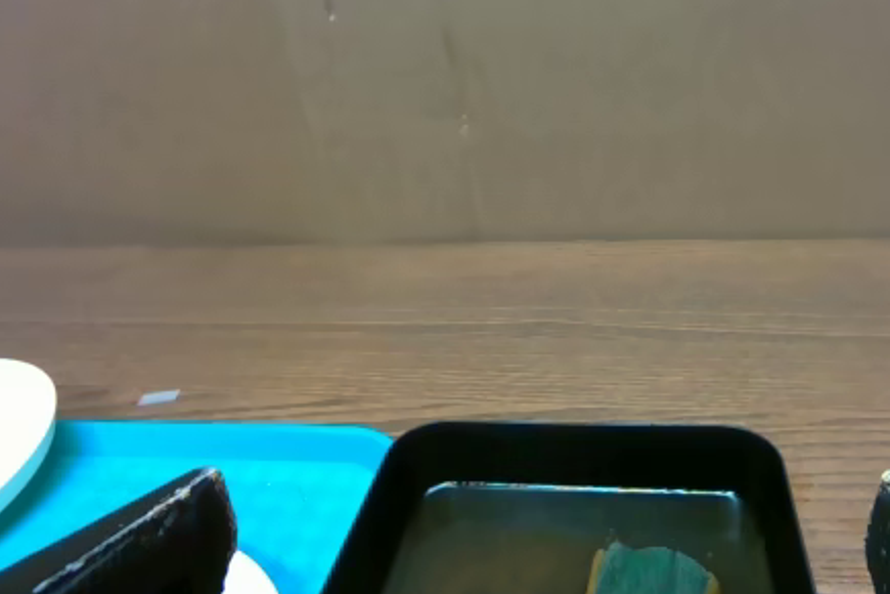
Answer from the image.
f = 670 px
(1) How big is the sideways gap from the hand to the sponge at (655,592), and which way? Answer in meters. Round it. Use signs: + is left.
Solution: -0.04
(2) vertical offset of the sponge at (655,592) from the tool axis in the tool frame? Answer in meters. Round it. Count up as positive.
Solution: -0.15
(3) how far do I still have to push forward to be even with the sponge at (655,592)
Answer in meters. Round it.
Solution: 0.11
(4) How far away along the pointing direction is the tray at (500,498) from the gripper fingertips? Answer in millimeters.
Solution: 186
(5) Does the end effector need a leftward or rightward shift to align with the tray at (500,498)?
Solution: left
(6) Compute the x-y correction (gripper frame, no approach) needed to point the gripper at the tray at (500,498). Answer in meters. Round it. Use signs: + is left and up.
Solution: 0.02, -0.18
